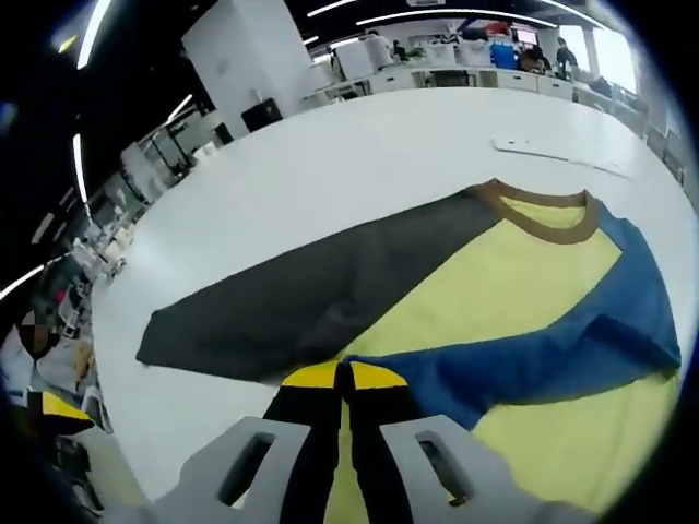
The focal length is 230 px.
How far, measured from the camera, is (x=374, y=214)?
0.229m

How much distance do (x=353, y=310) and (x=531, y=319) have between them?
124mm

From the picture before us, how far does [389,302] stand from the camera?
6.14 inches

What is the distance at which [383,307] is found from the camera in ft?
0.508

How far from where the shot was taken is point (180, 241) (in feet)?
1.250

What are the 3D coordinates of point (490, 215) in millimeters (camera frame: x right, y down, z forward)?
(129, -42, 171)

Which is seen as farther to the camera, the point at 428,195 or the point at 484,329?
the point at 428,195

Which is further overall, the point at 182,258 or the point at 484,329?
the point at 182,258

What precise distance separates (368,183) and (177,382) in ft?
1.029

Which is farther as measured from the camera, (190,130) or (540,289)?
(190,130)

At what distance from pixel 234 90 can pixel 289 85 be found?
0.708 metres

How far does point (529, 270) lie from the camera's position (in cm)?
13.0

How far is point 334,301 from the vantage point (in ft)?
0.559

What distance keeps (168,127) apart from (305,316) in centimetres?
611.6

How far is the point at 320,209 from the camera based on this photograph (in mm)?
266

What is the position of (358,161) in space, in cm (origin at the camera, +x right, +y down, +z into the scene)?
(2.1, -15.4, 32.6)

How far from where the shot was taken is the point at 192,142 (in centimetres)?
399.9
